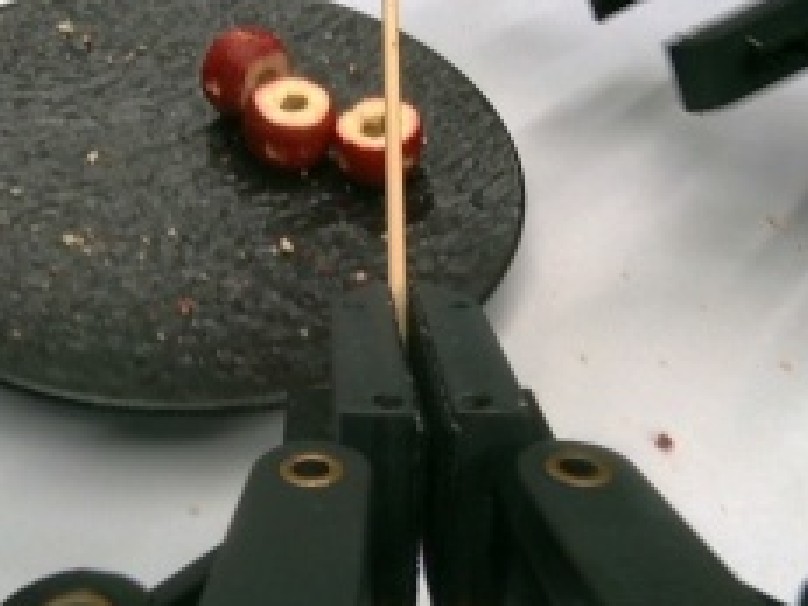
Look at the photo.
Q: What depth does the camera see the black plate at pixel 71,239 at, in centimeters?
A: That's 21.9 cm.
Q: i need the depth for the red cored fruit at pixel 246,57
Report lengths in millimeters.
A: Around 250 mm.
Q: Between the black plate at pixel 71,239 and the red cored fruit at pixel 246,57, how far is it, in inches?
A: Somewhere around 3.3 in.
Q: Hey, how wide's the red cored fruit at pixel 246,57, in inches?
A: Maybe 1.2 in.
